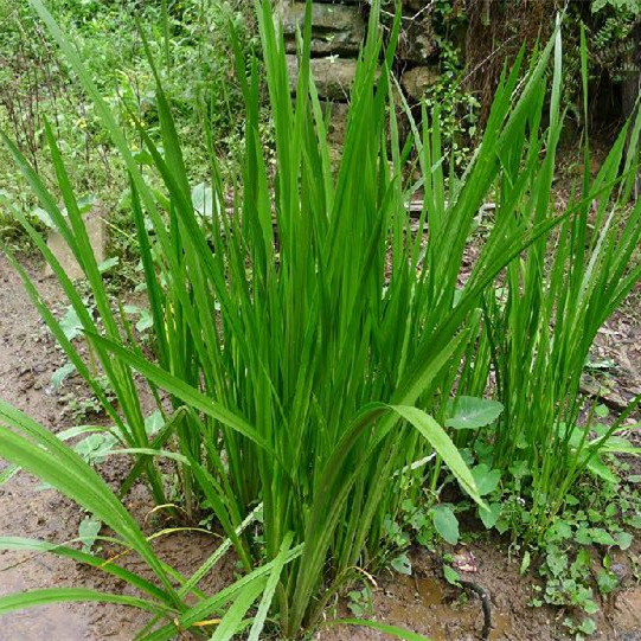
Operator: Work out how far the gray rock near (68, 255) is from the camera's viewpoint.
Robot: around 2711 millimetres
